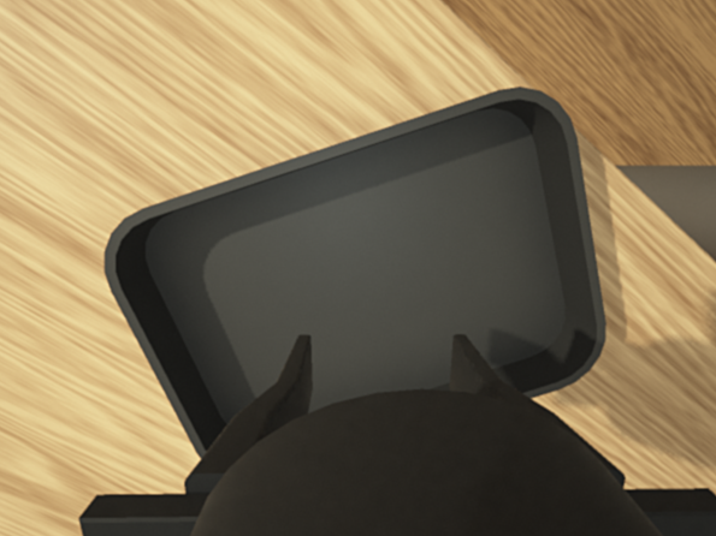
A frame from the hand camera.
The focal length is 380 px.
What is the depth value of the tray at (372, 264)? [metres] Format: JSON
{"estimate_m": 0.235}

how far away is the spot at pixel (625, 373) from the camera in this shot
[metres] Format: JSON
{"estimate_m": 0.269}

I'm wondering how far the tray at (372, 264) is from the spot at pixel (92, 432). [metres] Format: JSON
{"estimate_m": 0.219}

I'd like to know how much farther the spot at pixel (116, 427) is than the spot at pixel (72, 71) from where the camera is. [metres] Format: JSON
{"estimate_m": 0.056}

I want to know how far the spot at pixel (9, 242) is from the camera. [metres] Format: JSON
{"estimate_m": 0.223}

